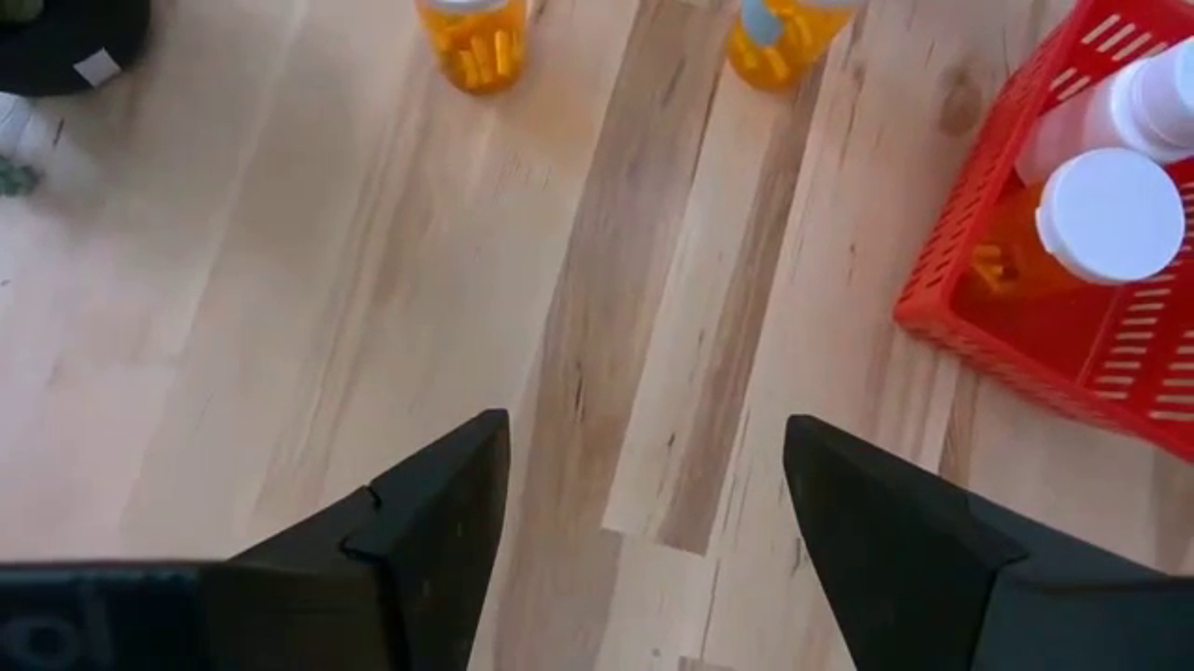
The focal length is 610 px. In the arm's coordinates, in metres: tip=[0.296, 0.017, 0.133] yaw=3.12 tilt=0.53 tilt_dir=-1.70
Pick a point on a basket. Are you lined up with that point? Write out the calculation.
Basket: at (1088, 347)
Spot straight below the gripper: (608, 449)
Gap right in the image ~ 0.208 m
Gap up in the image ~ 0.042 m
Image right, in the arm's axes = (cos(yaw), sin(yaw)) = (cos(3.12), sin(3.12)) = (-1.000, 0.022)
Image up, in the arm's axes = (-sin(yaw), cos(yaw)) = (-0.022, -1.000)
Move = gap right * image right + gap up * image up = 0.208 * (-1.000, 0.022) + 0.042 * (-0.022, -1.000) = (-0.209, -0.037) m
Target = tip + move = (0.296, 0.017) + (-0.209, -0.037) = (0.087, -0.020) m
Distance to move = sqrt((-0.209)**2 + (-0.037)**2) = 0.212 m
Lined up (within 0.02 m)? 0.212 >= 0.02, so no
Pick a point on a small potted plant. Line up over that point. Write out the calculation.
Small potted plant: at (71, 40)
Spot straight below the gripper: (608, 449)
Gap right in the image ~ -0.189 m
Gap up in the image ~ 0.141 m
Image right, in the arm's axes = (cos(yaw), sin(yaw)) = (cos(3.12), sin(3.12)) = (-1.000, 0.022)
Image up, in the arm's axes = (-sin(yaw), cos(yaw)) = (-0.022, -1.000)
Move = gap right * image right + gap up * image up = -0.189 * (-1.000, 0.022) + 0.141 * (-0.022, -1.000) = (0.186, -0.145) m
Target = tip + move = (0.296, 0.017) + (0.186, -0.145) = (0.482, -0.128) m
Distance to move = sqrt(0.186**2 + (-0.145)**2) = 0.236 m
Already lined up (within 0.02 m)? 0.236 >= 0.02, so no
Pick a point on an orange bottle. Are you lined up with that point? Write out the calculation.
Orange bottle: at (495, 58)
Spot straight below the gripper: (608, 449)
Gap right in the image ~ -0.047 m
Gap up in the image ~ 0.160 m
Image right, in the arm's axes = (cos(yaw), sin(yaw)) = (cos(3.12), sin(3.12)) = (-1.000, 0.022)
Image up, in the arm's axes = (-sin(yaw), cos(yaw)) = (-0.022, -1.000)
Move = gap right * image right + gap up * image up = -0.047 * (-1.000, 0.022) + 0.160 * (-0.022, -1.000) = (0.043, -0.161) m
Target = tip + move = (0.296, 0.017) + (0.043, -0.161) = (0.339, -0.144) m
Distance to move = sqrt(0.043**2 + (-0.161)**2) = 0.167 m
Lined up (within 0.02 m)? 0.167 >= 0.02, so no
